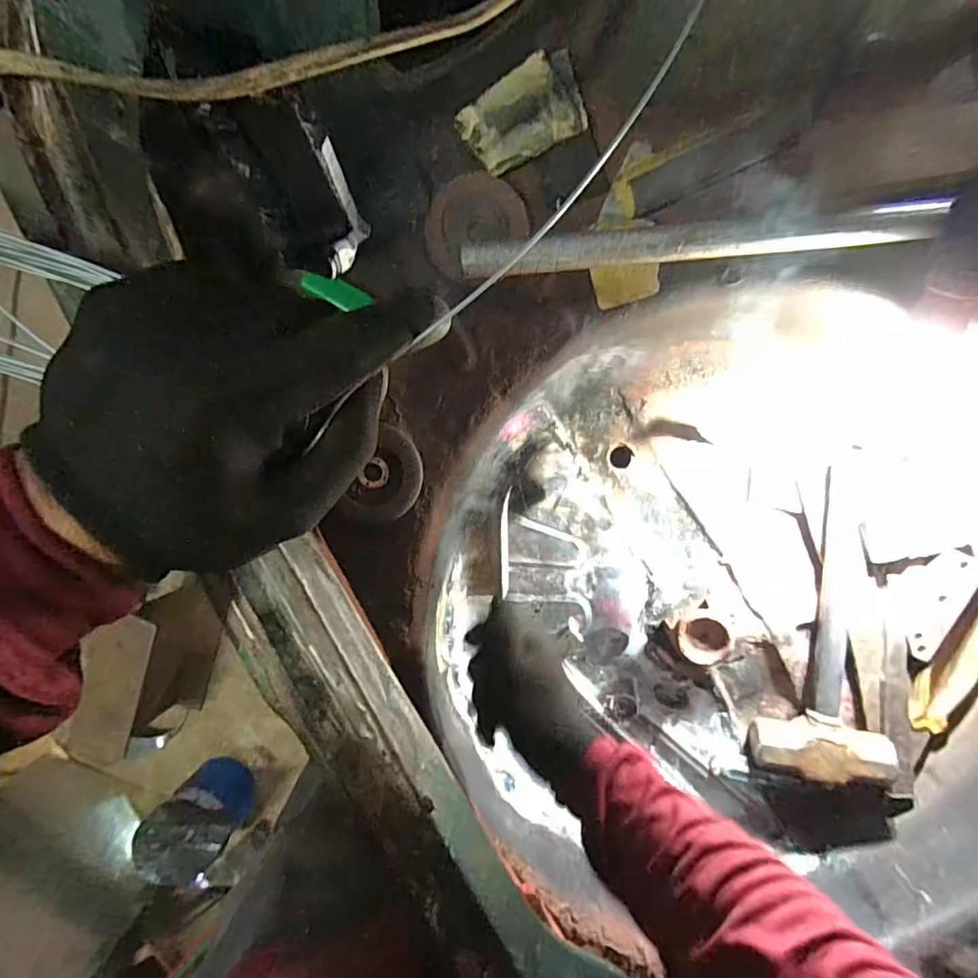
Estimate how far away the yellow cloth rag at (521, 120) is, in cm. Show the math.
Edges: (462, 140), (576, 79)
True size: about 10.2 cm
Size in pixels = sqrt((576 - 462)^2 + (140 - 79)^2) = 129 px
Focal length: about 530 px
Depth = focal length * true size / size in pixels = 530 * 10.2 / 129 = 41.9 cm
